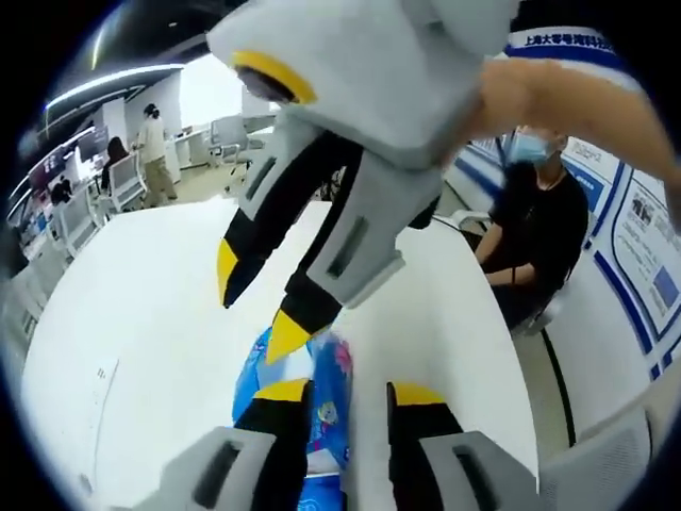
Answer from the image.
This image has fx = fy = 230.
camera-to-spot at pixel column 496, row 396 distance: 20.1 centimeters
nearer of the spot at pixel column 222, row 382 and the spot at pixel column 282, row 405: the spot at pixel column 282, row 405
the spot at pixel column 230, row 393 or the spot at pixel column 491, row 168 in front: the spot at pixel column 230, row 393
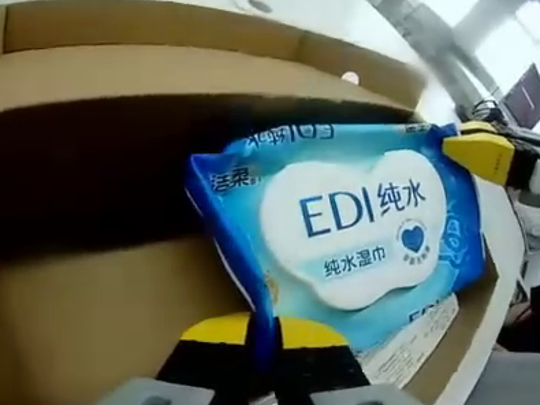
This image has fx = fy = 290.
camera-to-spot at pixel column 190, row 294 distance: 14.7 centimeters
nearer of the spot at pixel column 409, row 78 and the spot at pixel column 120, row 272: the spot at pixel column 120, row 272
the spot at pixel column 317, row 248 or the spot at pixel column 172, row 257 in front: the spot at pixel column 317, row 248
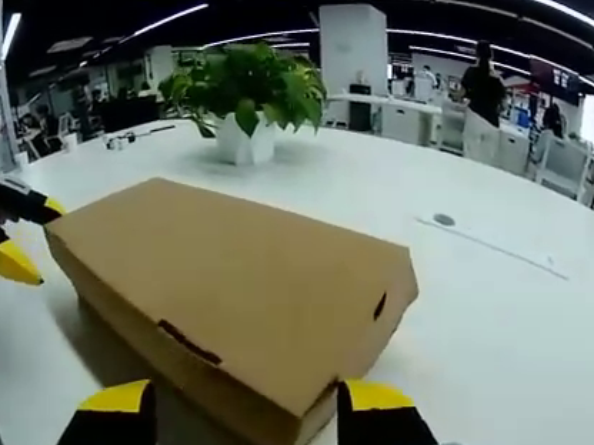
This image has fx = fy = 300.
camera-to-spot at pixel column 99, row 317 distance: 24.6 centimeters
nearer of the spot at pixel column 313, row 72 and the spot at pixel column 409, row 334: the spot at pixel column 409, row 334
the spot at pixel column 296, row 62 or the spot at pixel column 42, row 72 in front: the spot at pixel column 296, row 62
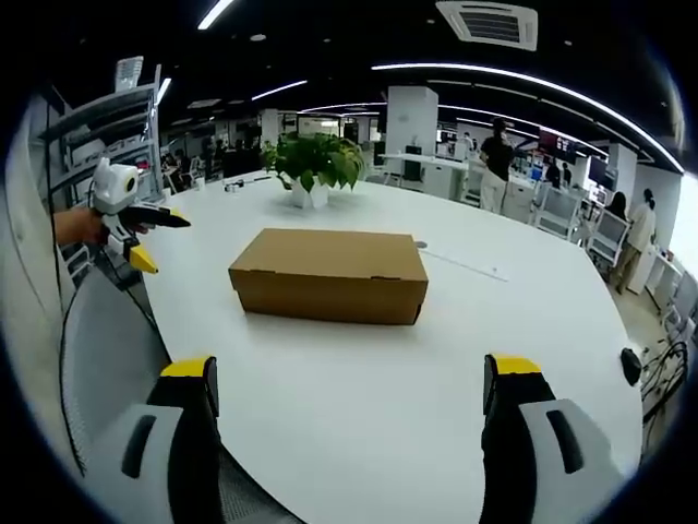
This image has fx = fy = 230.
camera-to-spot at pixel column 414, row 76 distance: 397.3 centimeters
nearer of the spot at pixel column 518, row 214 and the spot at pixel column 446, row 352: the spot at pixel column 446, row 352
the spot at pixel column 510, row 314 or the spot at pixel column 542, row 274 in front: the spot at pixel column 510, row 314
